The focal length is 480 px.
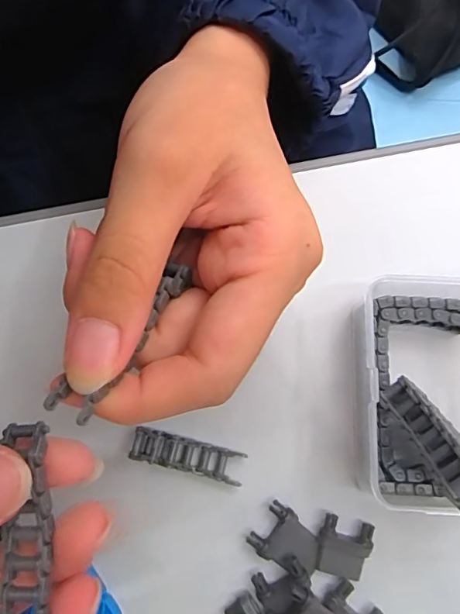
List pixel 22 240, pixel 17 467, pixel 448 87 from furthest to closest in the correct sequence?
pixel 448 87
pixel 22 240
pixel 17 467

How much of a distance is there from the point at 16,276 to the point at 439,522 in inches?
7.25

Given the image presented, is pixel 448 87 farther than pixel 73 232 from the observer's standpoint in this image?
Yes

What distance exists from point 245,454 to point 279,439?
0.013 meters

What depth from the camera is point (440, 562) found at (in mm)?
166

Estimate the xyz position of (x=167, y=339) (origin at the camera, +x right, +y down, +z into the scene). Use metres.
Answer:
(-0.018, 0.009, 0.136)

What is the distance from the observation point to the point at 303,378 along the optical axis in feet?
0.591

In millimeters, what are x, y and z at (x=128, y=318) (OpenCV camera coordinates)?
(-26, 3, 121)

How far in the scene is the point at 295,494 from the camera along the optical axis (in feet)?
0.555

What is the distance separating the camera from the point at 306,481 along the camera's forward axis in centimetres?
17.1

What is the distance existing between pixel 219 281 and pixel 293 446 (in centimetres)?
7.7

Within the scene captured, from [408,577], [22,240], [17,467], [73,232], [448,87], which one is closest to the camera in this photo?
[17,467]

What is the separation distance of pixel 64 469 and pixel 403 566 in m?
0.122

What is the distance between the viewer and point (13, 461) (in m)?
0.105

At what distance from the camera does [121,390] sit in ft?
0.405

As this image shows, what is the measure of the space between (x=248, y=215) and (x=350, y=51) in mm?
136

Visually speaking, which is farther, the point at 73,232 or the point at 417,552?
the point at 417,552

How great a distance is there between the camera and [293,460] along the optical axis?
0.173 m

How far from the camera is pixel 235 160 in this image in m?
0.131

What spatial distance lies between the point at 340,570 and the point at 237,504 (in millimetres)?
40

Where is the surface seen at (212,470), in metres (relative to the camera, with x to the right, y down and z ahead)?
(-0.006, 0.058, 0.169)

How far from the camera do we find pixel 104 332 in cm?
12.1

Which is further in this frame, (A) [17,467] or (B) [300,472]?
(B) [300,472]
